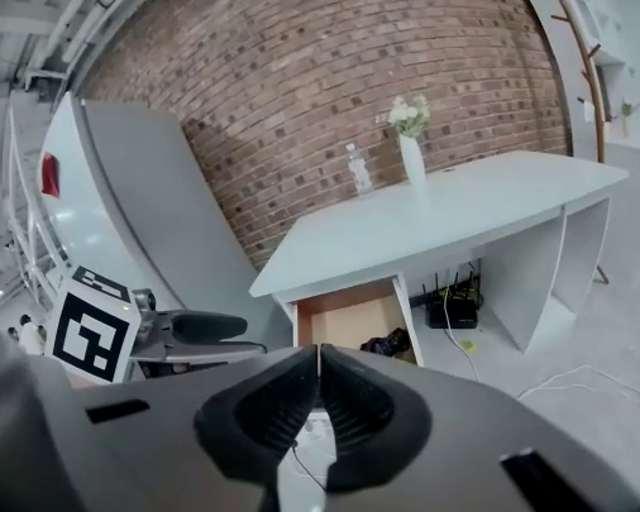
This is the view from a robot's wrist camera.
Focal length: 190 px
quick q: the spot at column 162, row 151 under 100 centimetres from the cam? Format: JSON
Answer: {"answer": true}
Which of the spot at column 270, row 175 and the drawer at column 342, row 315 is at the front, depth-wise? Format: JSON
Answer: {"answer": "drawer at column 342, row 315"}
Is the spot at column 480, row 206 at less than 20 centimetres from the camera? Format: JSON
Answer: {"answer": false}
